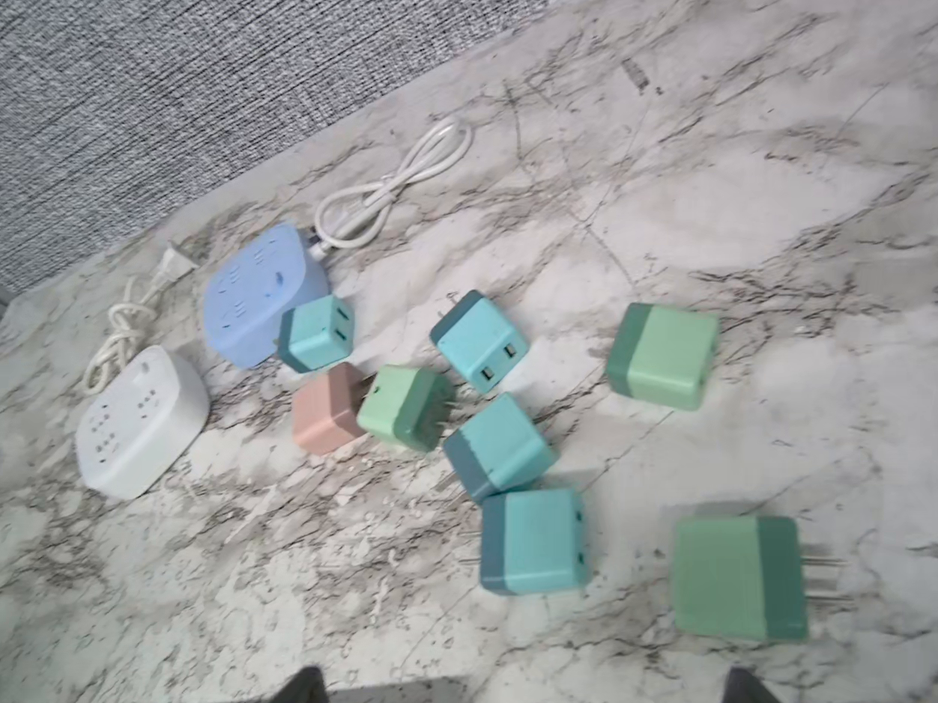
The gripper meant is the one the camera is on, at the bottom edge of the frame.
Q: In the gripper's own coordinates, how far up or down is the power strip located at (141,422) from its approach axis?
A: It's 8.8 centimetres down in the gripper's frame.
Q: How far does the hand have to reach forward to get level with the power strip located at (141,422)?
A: Estimated 27.2 centimetres.
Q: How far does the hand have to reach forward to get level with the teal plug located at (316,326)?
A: Estimated 27.6 centimetres.
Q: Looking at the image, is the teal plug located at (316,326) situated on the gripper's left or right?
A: Left, judging by the image.
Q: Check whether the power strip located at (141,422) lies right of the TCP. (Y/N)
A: N
